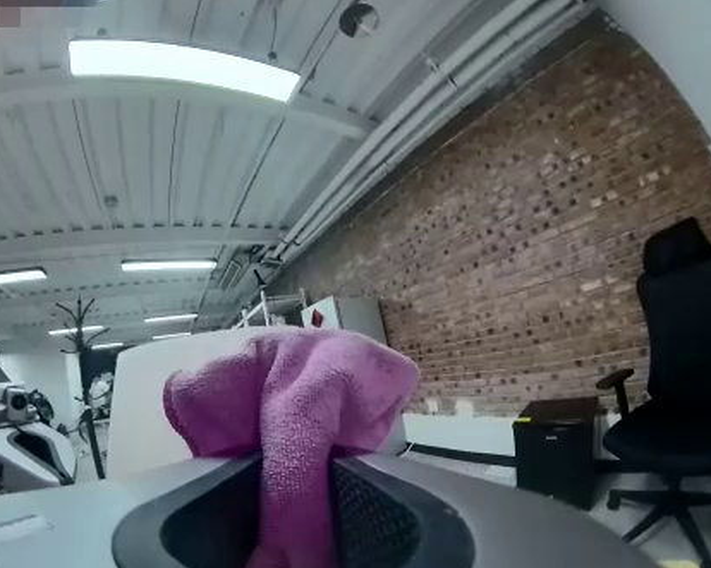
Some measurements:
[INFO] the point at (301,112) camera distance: 1.687 m
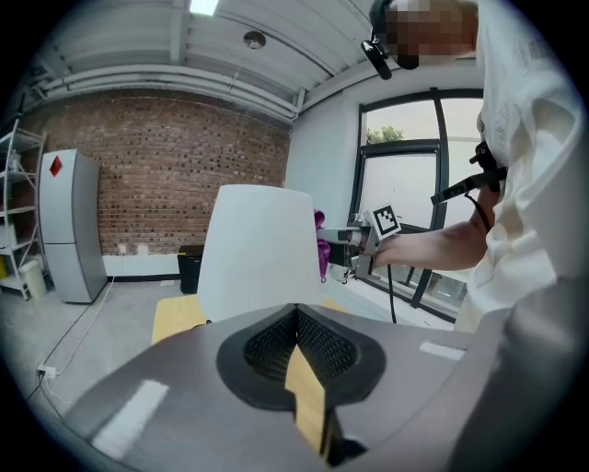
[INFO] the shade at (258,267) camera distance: 0.151 m
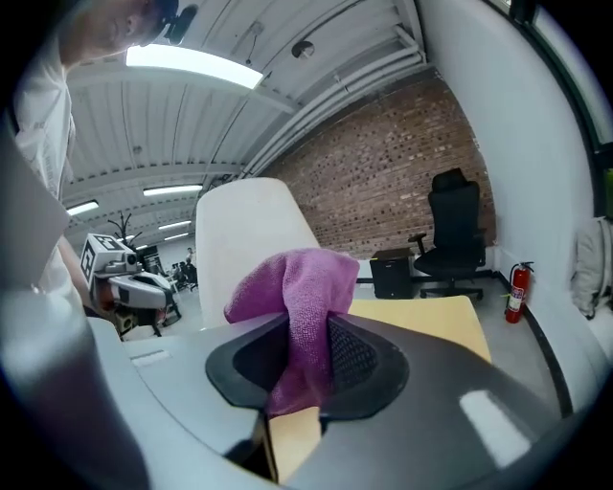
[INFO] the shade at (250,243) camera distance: 0.140 m
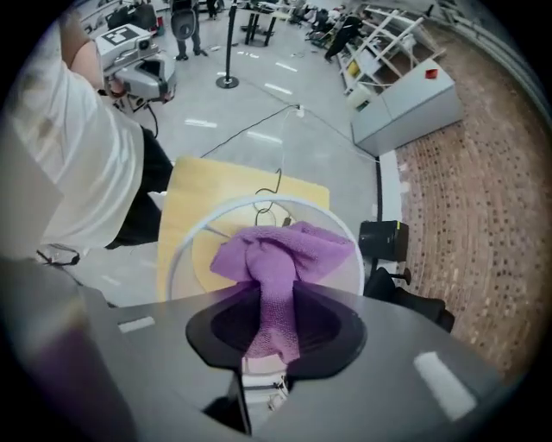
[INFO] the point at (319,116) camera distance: 1.474 m
